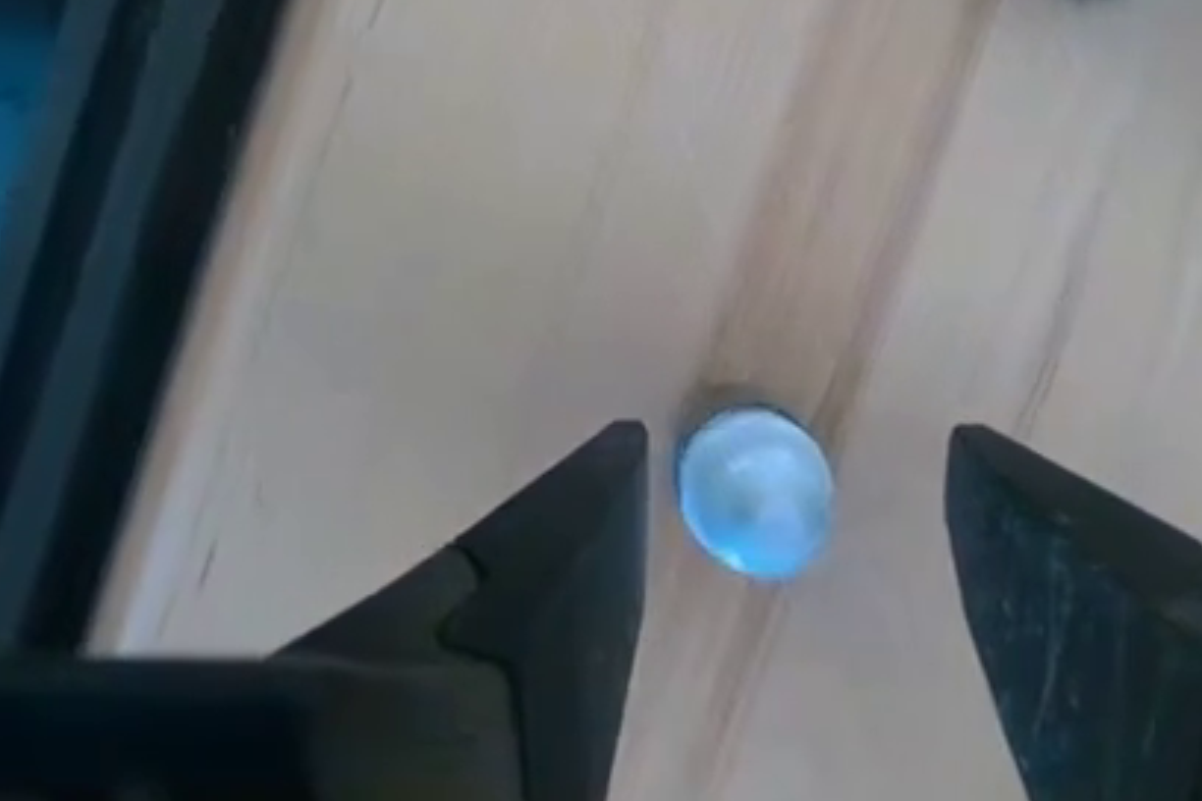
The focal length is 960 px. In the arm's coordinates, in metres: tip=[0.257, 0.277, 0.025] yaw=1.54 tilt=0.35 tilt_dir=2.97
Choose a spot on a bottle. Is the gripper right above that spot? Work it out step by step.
Bottle: pixel (749, 457)
Going straight down, the gripper lands at: (795, 484)
Error right in the picture ~ -0.005 m
Error up in the picture ~ 0.003 m
Picture right, in the arm's axes = (cos(yaw), sin(yaw)) = (cos(1.54), sin(1.54)) = (0.031, 1.000)
Picture up, in the arm's axes = (-sin(yaw), cos(yaw)) = (-1.000, 0.031)
Move = error right * picture right + error up * picture up = -0.005 * (0.031, 1.000) + 0.003 * (-1.000, 0.031) = (-0.003, -0.005) m
New position = tip + move = (0.257, 0.277) + (-0.003, -0.005) = (0.254, 0.272) m
Distance to move = sqrt((-0.003)**2 + (-0.005)**2) = 0.006 m
Lined up (within 0.02 m)? 0.006 < 0.02, so yes
